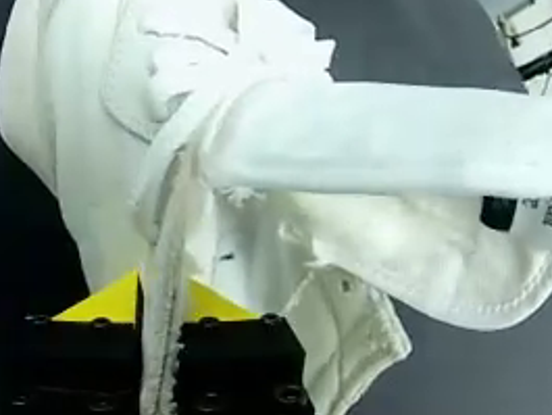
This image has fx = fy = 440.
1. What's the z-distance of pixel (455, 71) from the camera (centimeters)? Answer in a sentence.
It's about 36.1 cm away.
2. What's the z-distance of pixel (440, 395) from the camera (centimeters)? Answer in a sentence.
It's about 31.7 cm away.
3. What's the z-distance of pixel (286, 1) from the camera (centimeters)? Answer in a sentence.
It's about 28.4 cm away.
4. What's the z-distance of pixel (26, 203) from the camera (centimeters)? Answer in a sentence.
It's about 19.5 cm away.
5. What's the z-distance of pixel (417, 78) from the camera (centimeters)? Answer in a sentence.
It's about 33.3 cm away.
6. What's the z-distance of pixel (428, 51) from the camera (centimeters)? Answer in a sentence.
It's about 34.8 cm away.
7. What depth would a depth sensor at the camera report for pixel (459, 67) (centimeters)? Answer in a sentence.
Pixel (459, 67) sits about 36.7 cm away.
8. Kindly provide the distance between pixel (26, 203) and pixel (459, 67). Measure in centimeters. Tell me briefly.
Somewhere around 36.3 cm.
